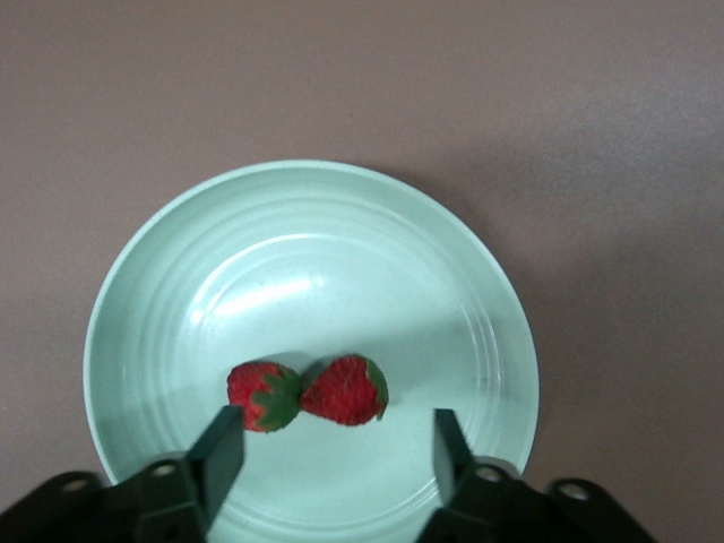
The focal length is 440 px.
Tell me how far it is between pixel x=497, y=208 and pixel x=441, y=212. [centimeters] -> I get 3.9 cm.
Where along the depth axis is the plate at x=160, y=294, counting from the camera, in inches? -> Maybe 8.0 in.
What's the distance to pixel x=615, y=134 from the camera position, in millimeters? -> Roughly 195 mm from the viewpoint.
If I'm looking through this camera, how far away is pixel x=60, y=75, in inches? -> Estimated at 8.1 in.
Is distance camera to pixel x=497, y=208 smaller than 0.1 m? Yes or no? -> no
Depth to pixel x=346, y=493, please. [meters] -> Estimated at 0.213 m.
